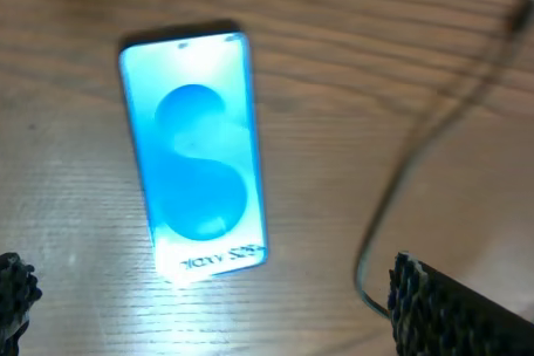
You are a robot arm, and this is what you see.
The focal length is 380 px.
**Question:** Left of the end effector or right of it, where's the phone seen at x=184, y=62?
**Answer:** left

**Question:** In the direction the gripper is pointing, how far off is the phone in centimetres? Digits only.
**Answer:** 14.7

